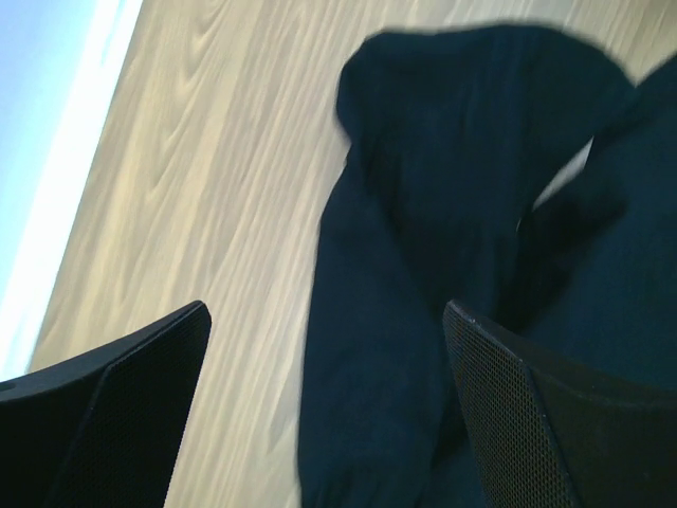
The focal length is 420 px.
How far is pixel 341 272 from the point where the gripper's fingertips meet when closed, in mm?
141

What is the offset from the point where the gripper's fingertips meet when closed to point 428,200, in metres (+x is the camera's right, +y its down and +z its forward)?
(0.063, -0.055, 0.121)

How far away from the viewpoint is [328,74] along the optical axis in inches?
11.77

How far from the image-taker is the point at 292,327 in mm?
307

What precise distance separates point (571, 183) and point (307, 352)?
207 mm

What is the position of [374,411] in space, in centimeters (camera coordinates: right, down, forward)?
(2.2, 10.0, 27.4)

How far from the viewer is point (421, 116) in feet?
0.898

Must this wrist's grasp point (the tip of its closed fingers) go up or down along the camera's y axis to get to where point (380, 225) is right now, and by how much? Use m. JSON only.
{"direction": "up", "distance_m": 0.039}

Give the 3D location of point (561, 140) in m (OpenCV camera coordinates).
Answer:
(0.136, -0.074, 0.255)

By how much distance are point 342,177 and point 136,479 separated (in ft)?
0.698

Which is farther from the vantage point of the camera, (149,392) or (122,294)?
(122,294)

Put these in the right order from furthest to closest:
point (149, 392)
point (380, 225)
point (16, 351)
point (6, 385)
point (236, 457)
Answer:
point (16, 351) > point (236, 457) > point (380, 225) > point (149, 392) > point (6, 385)

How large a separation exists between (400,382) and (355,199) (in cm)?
12.4

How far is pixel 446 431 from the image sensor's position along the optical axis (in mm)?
262

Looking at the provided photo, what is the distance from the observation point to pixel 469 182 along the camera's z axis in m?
0.255

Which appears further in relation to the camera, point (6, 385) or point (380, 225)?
point (380, 225)

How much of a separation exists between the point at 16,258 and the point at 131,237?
0.120m

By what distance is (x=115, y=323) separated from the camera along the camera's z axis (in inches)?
13.43

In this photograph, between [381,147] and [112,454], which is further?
[381,147]

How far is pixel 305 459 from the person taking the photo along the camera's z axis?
292 millimetres

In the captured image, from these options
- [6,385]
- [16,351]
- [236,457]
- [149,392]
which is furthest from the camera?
[16,351]

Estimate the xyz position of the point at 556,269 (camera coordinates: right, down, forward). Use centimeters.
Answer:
(12.9, 0.6, 24.7)

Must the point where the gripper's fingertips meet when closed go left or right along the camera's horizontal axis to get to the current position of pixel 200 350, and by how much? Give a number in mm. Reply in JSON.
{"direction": "left", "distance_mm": 42}

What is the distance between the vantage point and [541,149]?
0.836 feet

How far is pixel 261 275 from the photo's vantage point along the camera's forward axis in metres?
0.312
